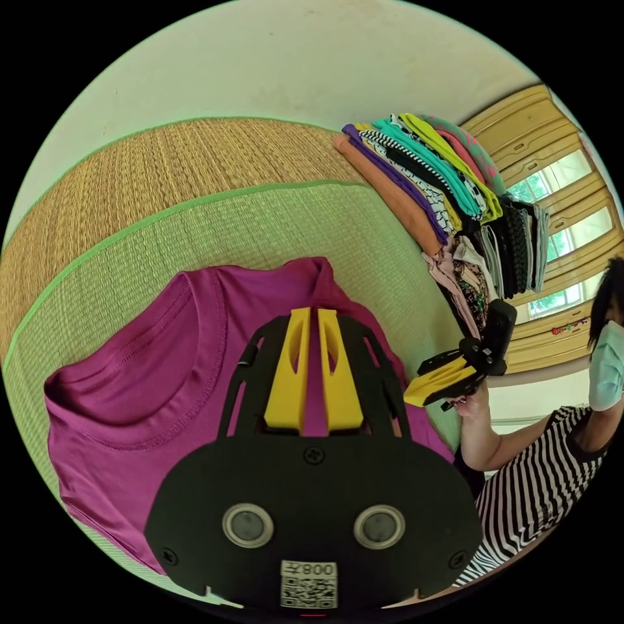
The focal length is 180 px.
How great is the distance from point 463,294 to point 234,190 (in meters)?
0.68

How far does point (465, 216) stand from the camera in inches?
13.27

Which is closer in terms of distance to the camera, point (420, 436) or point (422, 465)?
point (422, 465)

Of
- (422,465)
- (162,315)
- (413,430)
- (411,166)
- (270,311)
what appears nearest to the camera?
(422,465)

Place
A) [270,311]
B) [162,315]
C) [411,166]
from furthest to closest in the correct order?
[411,166], [270,311], [162,315]

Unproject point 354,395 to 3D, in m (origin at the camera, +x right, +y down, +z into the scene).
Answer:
(0.017, 0.032, 0.071)

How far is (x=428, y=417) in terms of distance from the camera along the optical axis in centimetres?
32.4

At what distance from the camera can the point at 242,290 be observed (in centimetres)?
20.4

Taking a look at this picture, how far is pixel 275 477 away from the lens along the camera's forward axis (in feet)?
0.13

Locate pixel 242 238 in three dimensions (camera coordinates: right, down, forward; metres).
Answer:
(-0.101, -0.109, 0.230)

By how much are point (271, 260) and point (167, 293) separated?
0.14 m

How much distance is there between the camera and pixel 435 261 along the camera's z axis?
0.49 meters

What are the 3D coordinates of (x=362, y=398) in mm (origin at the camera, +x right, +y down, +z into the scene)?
(20, 33, 70)

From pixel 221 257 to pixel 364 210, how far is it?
34.5 centimetres

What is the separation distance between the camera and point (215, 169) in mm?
227

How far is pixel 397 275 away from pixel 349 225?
0.502 ft

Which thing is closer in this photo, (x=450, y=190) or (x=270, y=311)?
(x=270, y=311)

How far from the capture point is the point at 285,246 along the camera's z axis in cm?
25.9

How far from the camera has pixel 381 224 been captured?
0.41 meters

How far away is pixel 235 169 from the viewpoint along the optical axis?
9.70 inches

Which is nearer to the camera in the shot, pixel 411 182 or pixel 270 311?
pixel 270 311

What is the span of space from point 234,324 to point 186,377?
0.264 feet

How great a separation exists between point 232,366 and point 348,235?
0.30 meters
